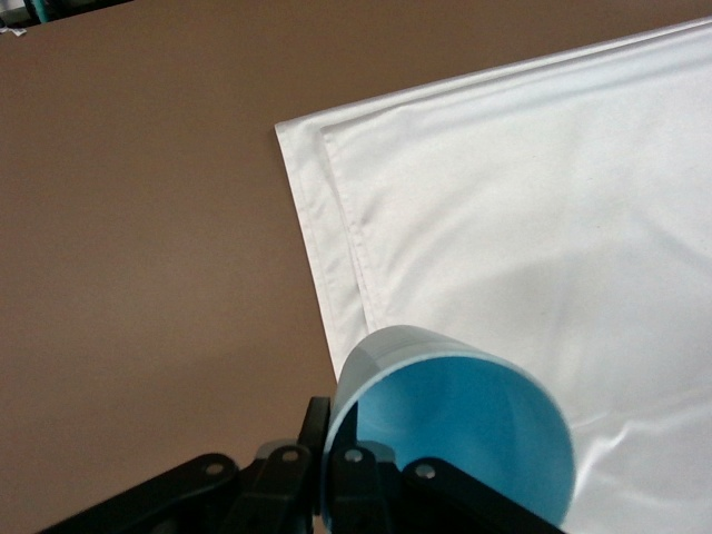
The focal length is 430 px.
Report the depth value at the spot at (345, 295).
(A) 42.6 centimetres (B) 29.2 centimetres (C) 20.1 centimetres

A

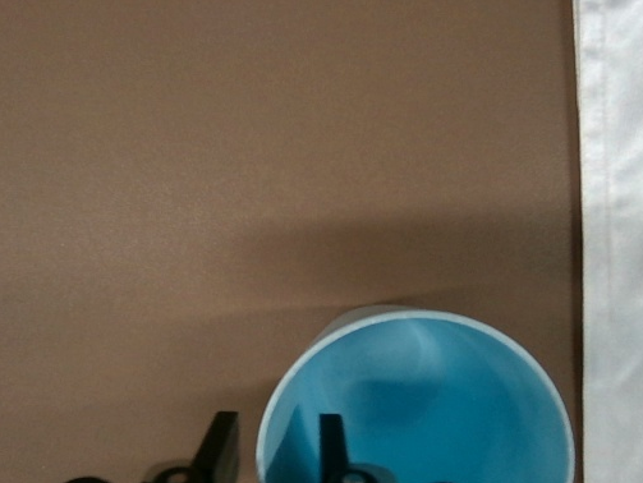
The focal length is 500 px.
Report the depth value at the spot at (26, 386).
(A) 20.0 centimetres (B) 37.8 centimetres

A

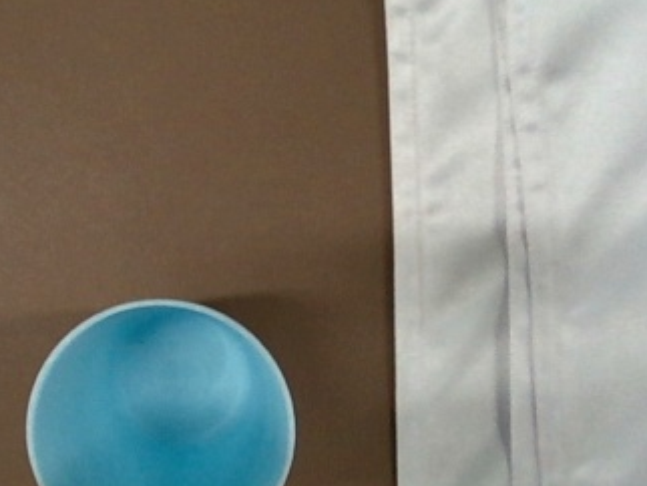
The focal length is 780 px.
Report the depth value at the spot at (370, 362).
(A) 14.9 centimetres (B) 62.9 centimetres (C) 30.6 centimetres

C

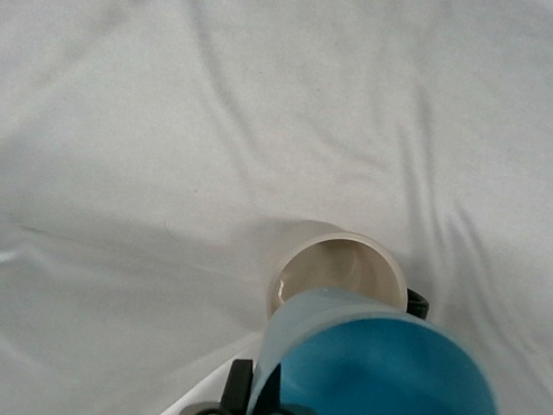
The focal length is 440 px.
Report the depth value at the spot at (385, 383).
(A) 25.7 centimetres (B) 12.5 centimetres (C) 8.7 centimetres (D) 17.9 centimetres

D

